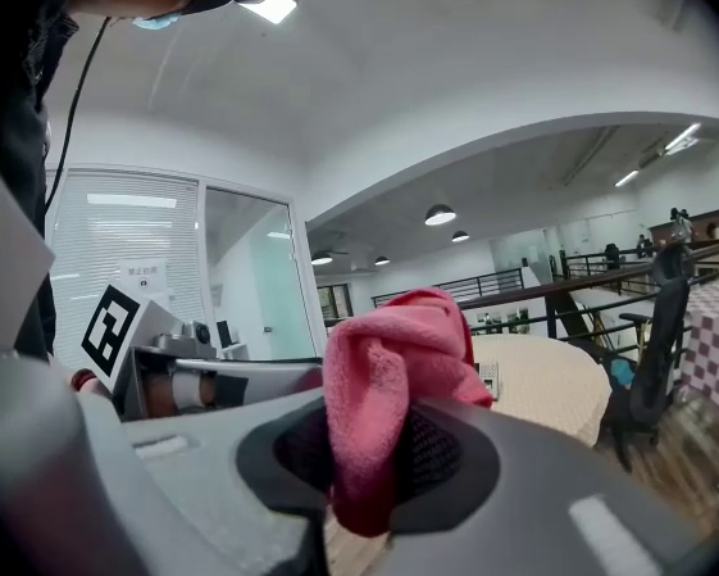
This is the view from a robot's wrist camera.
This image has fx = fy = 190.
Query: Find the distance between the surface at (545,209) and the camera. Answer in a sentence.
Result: The camera is 514 cm from the surface at (545,209).
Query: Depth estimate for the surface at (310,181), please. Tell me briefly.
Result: 236 cm.
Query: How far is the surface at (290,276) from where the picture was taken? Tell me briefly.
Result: 224 cm or so.
